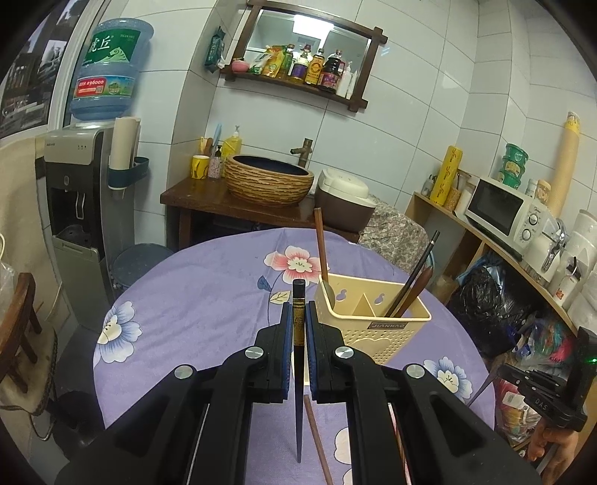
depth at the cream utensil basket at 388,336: 24.5 cm
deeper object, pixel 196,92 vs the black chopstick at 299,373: pixel 196,92
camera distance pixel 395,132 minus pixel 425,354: 72.3 cm
